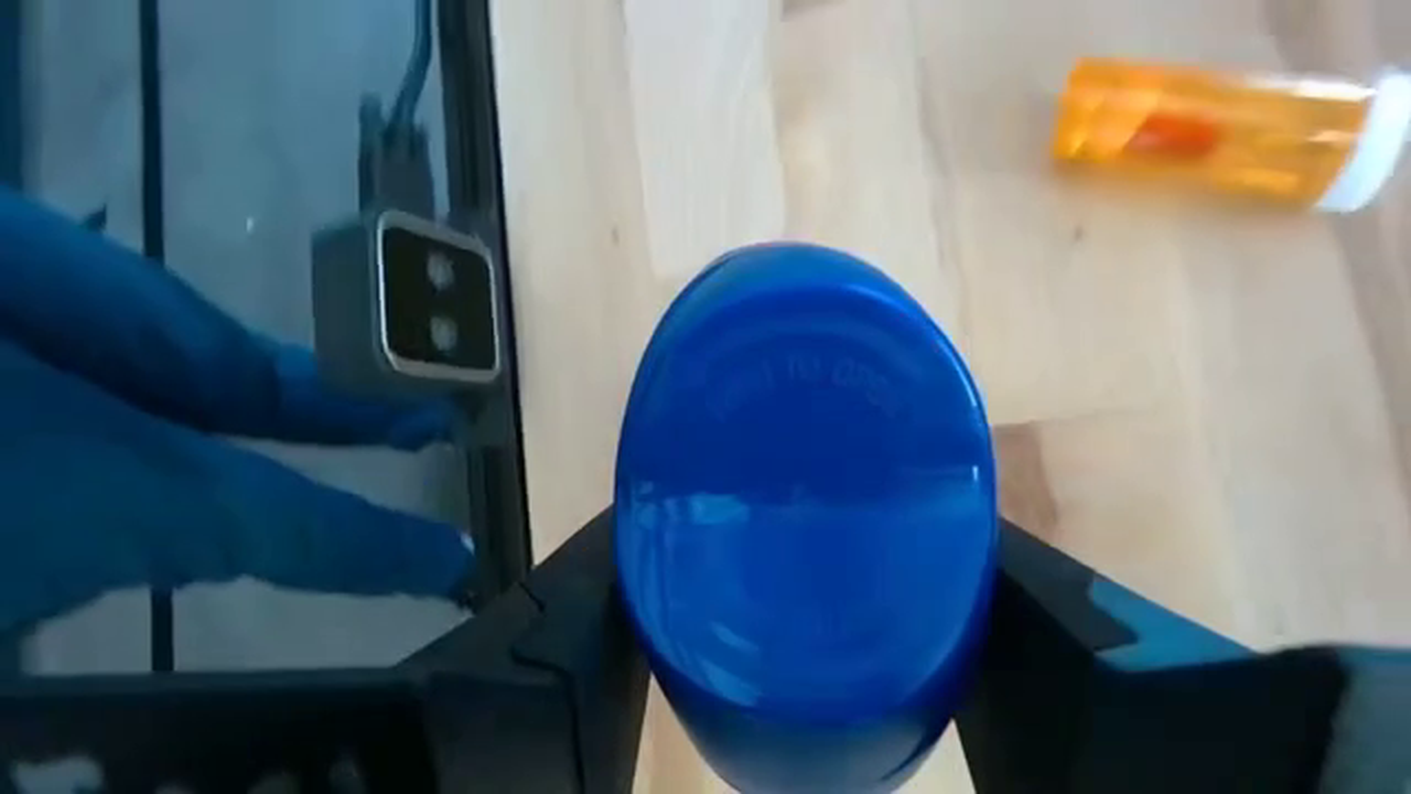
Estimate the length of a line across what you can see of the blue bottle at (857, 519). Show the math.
Physical size ≈ 3.9 cm
Edges: (616, 519), (995, 519)
Size in the image = 995 - 616 = 379 px
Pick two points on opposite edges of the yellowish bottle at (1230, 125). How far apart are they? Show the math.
Physical size ≈ 2.5 cm
Edges: (1228, 191), (1233, 76)
Size in the image = √((1233 - 1228)² + (191 - 76)²) = 115 px
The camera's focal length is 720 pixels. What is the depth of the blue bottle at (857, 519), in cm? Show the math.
Depth = focal length × physical size / size in the image = 720 × 3.9 / 379 = 7.4 cm
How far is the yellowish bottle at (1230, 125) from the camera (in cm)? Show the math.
Depth = focal length × physical size / size in the image = 720 × 2.5 / 115 = 15.7 cm
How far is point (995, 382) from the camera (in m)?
0.18
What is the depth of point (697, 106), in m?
0.21
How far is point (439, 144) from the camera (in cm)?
23.0
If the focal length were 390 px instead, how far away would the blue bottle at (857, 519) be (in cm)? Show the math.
Depth = focal length × physical size / size in the image = 390 × 3.9 / 379 = 4.0 cm
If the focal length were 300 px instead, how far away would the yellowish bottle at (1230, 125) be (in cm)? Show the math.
Depth = focal length × physical size / size in the image = 300 × 2.5 / 115 = 6.5 cm
